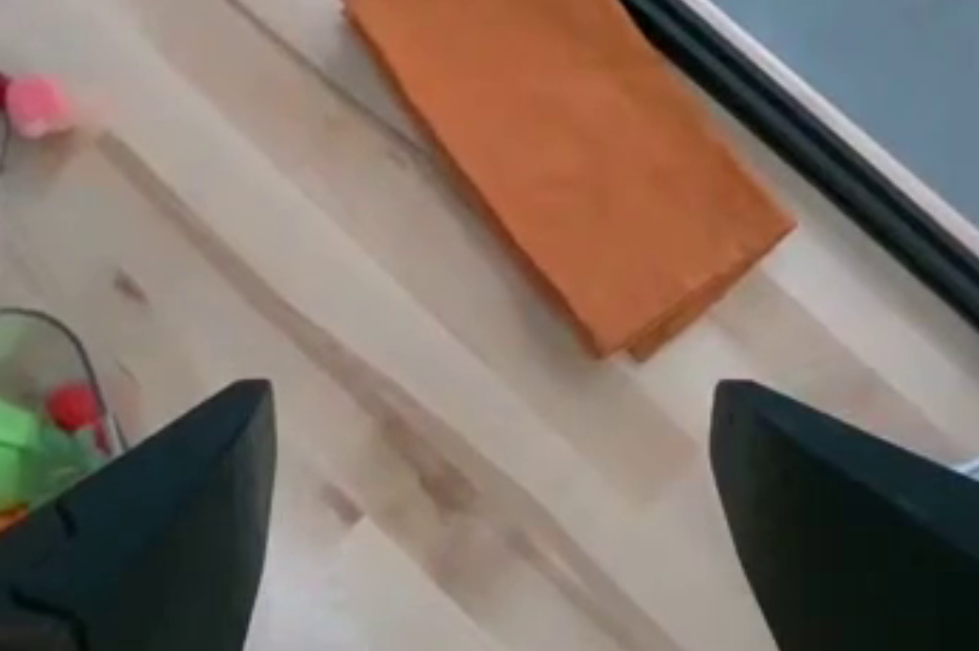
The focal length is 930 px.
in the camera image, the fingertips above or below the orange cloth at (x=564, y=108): below
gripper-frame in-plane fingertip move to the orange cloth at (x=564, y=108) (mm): right by 53 and down by 34
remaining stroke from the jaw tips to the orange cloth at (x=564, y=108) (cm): 36.7
